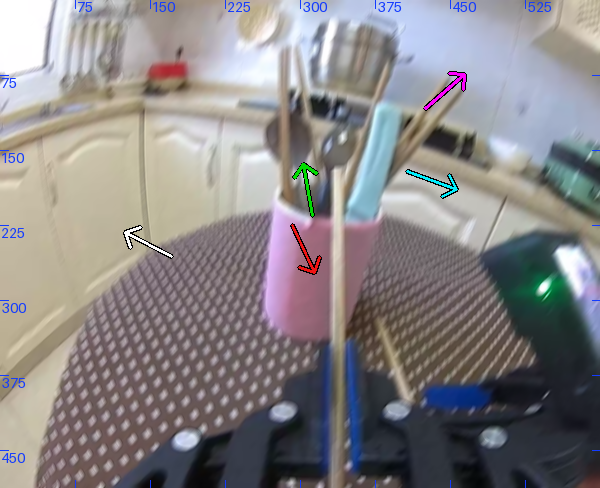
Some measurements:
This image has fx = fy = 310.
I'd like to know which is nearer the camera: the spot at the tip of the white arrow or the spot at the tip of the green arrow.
spot at the tip of the green arrow
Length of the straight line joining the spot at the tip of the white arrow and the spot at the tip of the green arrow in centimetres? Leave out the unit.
116.1
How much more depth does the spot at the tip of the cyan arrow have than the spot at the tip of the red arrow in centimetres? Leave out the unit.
46.0
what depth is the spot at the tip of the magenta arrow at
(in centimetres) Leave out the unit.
97.0
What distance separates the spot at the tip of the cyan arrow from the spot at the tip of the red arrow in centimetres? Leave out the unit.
60.7
